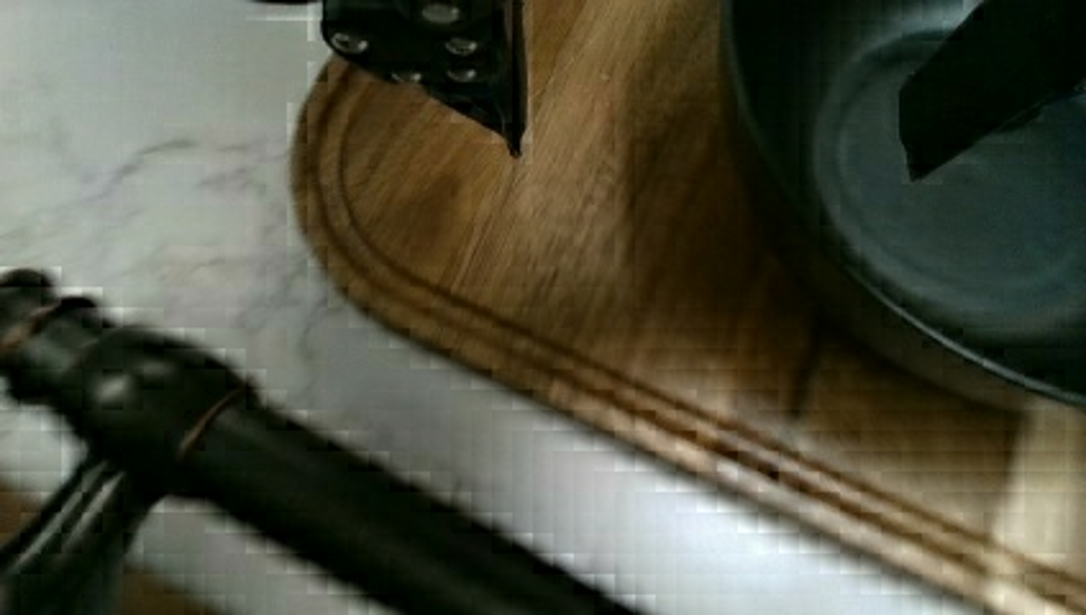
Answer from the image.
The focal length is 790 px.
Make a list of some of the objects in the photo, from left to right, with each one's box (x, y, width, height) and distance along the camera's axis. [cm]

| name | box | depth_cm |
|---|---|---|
| wooden cutting board | [292, 0, 794, 612] | 22.6 |
| black pan | [722, 0, 364, 407] | 22.3 |

